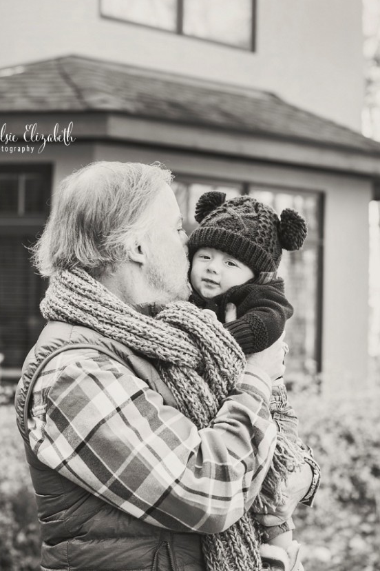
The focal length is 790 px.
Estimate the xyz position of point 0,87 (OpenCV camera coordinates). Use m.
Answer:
(-1.91, -1.99, 8.02)

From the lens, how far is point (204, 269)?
2.57 metres

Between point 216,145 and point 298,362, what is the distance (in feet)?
10.3

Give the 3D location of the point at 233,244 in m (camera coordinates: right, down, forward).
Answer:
(0.14, -0.13, 2.50)

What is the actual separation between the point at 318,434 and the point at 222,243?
15.3 feet

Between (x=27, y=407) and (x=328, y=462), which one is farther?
(x=328, y=462)

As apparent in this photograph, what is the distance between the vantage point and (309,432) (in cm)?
686

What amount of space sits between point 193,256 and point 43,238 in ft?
1.95

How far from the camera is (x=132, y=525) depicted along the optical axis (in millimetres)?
1869

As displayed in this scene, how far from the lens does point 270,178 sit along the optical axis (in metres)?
9.59

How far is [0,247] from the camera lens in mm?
8411

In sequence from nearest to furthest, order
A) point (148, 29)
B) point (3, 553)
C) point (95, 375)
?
1. point (95, 375)
2. point (3, 553)
3. point (148, 29)

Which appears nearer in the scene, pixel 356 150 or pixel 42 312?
pixel 42 312

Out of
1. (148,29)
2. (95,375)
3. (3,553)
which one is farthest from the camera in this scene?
(148,29)

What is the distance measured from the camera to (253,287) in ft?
8.00

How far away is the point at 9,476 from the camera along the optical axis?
19.4 feet

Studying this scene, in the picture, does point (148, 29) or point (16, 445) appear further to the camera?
point (148, 29)

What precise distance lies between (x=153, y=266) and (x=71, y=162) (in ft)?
21.0

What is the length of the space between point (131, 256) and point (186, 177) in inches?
270

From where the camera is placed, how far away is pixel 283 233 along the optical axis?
2607 millimetres

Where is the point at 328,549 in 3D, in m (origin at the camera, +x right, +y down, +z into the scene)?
(0.98, 1.88, 5.59)

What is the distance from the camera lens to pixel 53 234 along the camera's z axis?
2139 mm

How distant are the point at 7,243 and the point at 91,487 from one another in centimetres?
685
